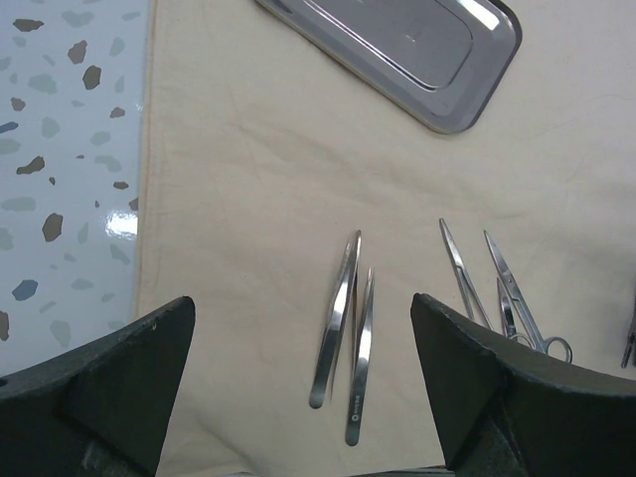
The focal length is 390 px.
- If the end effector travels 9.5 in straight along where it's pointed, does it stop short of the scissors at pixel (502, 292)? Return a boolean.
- False
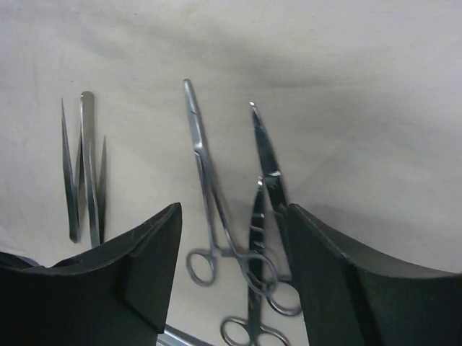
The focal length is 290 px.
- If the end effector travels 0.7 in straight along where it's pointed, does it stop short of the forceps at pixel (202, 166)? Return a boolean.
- True
